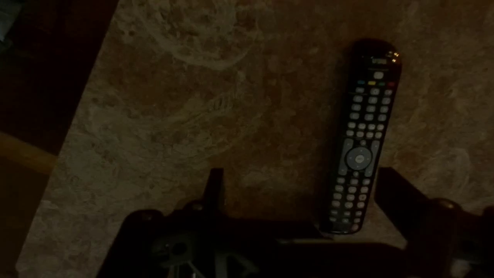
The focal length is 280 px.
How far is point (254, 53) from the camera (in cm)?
28.1
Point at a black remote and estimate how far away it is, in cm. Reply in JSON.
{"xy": [376, 61], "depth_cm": 25.2}
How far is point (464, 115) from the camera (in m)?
0.310
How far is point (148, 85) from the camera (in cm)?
28.7
